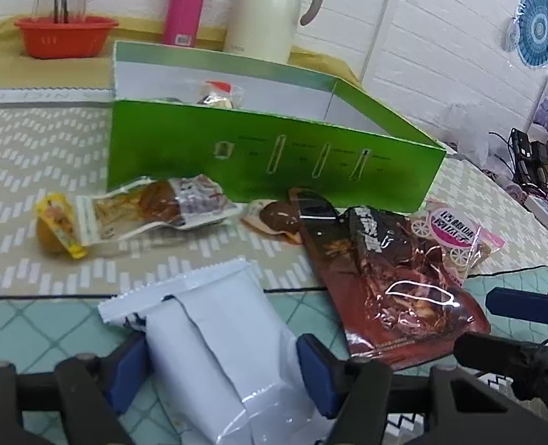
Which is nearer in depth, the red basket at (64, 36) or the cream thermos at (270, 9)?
Should be the red basket.
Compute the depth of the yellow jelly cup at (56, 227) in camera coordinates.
Somewhere near 17.6 cm.
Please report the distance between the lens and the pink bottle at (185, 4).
62.6 cm, roughly.
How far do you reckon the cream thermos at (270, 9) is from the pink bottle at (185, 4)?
About 15.6 cm.
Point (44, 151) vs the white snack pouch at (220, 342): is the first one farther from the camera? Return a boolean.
true
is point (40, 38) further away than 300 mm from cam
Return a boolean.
true
